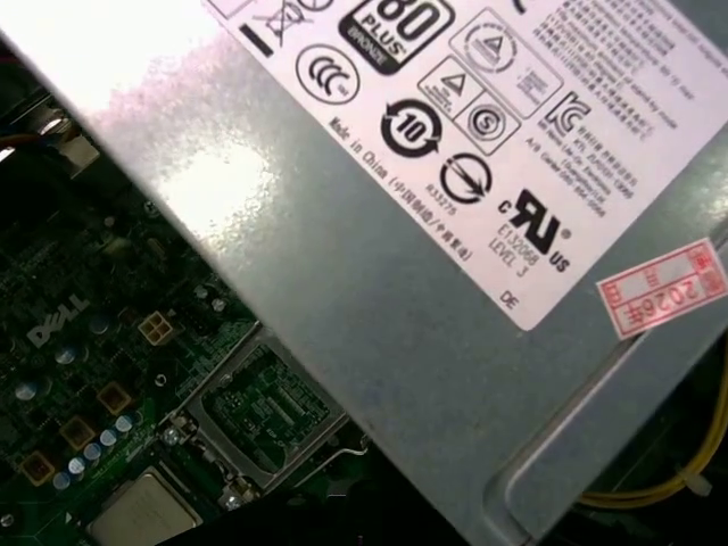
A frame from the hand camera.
Input: Give the 3D distance separating point [200, 458] and the grey power supply near [398, 284]. Give it in centimeters. Number only.
Output: 16.0
Input: Is it the case that the cpu near [143, 513] lies farther from the camera than the grey power supply near [398, 284]?
Output: Yes.
Input: How far is point [163, 393] beyond point [513, 308] as seen from the camera, in centimeters? Number only.
Output: 13.0
Input: Estimate depth: point [547, 199]. Give it in centimeters. Number only.
Output: 5.0
Input: I'm wondering how far the cpu near [143, 513] is from point [163, 393]. Give it in centimeters. Number only.
Output: 4.4
